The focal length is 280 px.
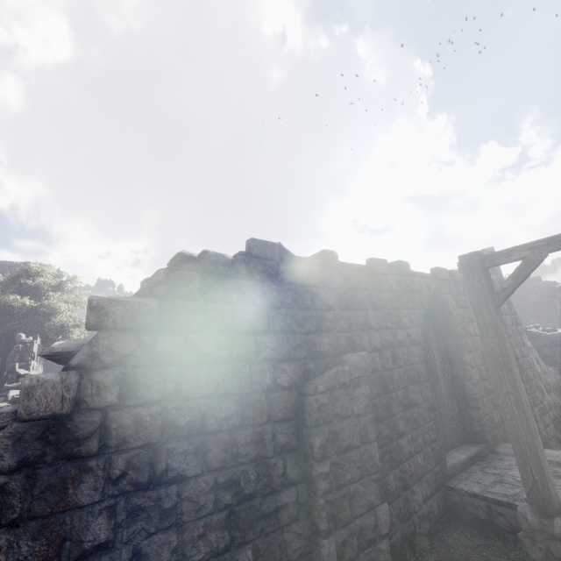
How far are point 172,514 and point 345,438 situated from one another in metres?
2.52

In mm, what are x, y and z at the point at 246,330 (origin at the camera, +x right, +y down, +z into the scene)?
(-495, 739, 4113)

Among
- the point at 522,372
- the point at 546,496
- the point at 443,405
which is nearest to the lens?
the point at 546,496

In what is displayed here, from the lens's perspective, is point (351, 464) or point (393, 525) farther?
point (393, 525)

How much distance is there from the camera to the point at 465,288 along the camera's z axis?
8867mm

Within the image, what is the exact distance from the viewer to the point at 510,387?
3.98 metres

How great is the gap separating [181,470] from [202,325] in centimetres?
165

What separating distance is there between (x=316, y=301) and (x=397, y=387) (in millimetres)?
2636

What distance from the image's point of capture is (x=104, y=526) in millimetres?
2686

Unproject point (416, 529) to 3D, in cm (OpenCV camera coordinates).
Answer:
(243, 445, 501)

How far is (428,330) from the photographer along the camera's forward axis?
24.9 ft

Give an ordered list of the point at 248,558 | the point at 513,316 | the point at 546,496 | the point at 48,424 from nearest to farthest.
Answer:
the point at 48,424, the point at 248,558, the point at 546,496, the point at 513,316

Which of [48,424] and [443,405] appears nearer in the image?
[48,424]

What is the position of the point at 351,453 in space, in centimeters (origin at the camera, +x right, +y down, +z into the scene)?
(108, 265, 429)

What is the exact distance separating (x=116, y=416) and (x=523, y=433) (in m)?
5.17

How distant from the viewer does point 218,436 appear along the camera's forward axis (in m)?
3.50

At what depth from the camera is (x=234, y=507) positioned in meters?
3.38

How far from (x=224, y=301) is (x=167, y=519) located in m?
2.50

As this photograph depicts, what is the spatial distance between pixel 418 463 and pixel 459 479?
1.45 m

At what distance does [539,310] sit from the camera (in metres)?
20.3

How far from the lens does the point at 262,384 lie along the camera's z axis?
4.03 meters

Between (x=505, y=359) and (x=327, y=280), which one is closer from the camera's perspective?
(x=505, y=359)

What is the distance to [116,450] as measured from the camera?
2.89 m
